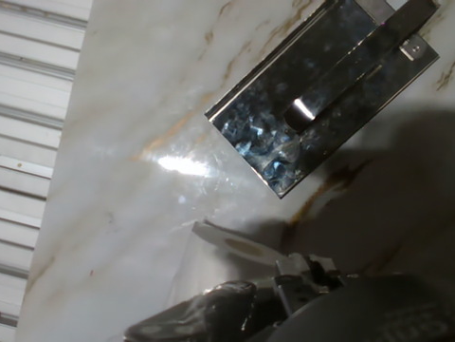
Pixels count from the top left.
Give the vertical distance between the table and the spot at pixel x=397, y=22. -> 0.082 meters
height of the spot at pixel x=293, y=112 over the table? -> 0.084 meters
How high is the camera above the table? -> 0.382 meters
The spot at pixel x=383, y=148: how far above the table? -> 0.000 meters
